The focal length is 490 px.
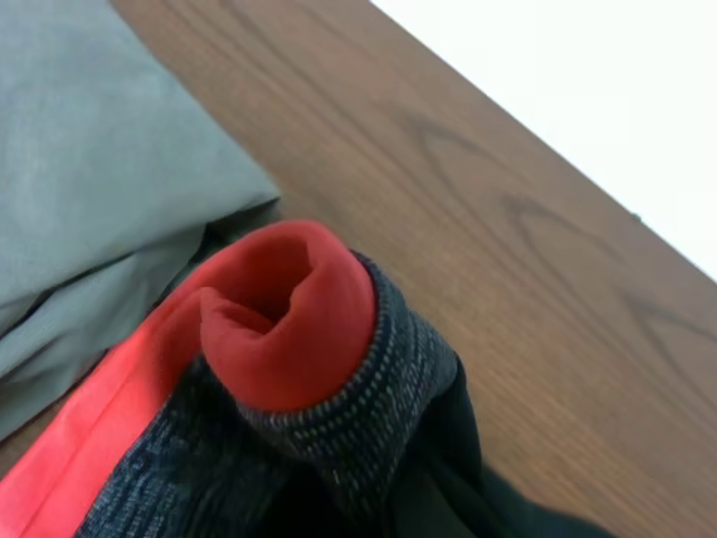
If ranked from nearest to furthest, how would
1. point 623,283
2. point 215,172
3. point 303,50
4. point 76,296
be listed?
point 76,296 → point 215,172 → point 303,50 → point 623,283

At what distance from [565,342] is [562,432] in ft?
0.184

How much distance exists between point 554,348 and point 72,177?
25.5 centimetres

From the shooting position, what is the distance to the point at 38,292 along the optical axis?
0.108 m

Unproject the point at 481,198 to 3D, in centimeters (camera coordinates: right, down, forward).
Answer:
(8.1, -4.7, 32.0)

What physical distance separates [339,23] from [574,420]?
0.302 metres

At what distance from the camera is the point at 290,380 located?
7.0 cm

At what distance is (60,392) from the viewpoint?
5.98 inches

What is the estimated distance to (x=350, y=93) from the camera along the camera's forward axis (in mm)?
313

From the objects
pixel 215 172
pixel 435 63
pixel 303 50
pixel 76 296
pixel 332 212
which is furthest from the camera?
pixel 435 63

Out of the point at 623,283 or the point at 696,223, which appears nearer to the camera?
the point at 623,283

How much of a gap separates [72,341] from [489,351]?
0.650ft

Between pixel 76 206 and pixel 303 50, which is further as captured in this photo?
pixel 303 50

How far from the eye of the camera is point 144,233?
5.07 inches

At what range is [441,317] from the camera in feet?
0.833

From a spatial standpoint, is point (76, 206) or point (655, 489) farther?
point (655, 489)

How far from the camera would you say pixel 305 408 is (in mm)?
70

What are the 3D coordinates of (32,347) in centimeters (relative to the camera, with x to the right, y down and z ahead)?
(-7.6, 1.8, 11.0)

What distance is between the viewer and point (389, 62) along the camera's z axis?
13.79 inches

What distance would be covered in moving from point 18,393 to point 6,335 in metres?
0.042

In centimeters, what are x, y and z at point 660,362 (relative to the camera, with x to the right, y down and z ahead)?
(19.9, 6.1, 32.1)

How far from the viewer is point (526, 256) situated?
312 millimetres

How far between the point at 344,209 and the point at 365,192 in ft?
0.071
